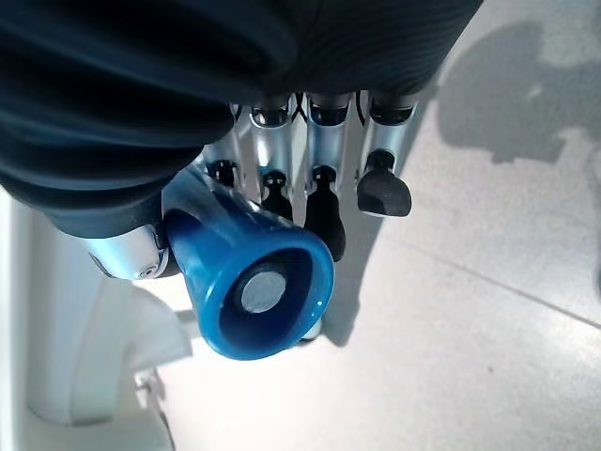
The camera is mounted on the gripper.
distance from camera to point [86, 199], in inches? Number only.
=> 2.6
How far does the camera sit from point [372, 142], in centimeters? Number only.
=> 13.0
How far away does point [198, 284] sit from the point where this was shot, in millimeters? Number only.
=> 77
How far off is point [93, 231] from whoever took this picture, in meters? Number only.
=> 0.077
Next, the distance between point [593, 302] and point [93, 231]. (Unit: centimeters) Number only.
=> 51.7
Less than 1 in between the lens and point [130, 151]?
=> No
